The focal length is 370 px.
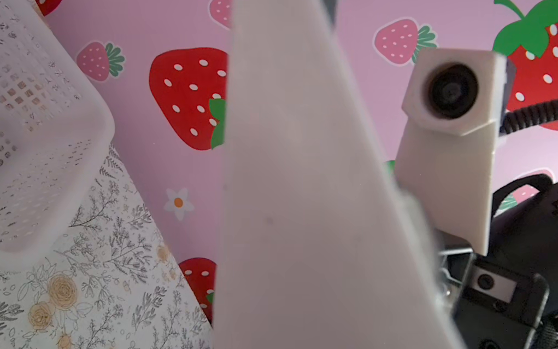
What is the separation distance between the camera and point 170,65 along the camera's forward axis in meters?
0.650

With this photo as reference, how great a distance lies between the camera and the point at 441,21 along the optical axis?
1.917ft

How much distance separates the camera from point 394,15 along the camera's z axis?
1.941 feet

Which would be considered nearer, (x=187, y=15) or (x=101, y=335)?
(x=101, y=335)

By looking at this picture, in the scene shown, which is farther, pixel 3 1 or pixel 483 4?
pixel 483 4

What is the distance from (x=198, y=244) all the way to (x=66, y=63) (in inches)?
15.12

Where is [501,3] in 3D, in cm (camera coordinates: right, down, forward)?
(33.4, -24.0, 56.9)

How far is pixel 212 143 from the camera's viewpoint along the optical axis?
0.669 metres

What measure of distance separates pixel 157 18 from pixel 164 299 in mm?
444

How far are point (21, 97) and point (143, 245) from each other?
0.264 m

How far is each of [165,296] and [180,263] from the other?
0.139 metres

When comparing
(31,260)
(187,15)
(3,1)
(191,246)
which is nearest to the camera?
(31,260)

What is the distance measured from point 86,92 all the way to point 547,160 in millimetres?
693

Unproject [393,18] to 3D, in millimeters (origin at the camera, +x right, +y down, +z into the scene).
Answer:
(180, -229, 592)

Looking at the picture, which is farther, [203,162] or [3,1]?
[203,162]

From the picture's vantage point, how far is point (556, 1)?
0.559 m

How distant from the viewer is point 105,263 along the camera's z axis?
494 mm

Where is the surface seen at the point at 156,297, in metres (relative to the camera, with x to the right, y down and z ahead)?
(-0.193, 0.181, 0.566)

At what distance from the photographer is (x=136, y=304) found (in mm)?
517

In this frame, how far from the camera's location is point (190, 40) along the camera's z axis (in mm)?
638

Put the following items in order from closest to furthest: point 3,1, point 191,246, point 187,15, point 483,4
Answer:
point 3,1 < point 483,4 < point 187,15 < point 191,246

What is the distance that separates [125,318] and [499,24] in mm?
677

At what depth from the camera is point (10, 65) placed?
41.9 centimetres
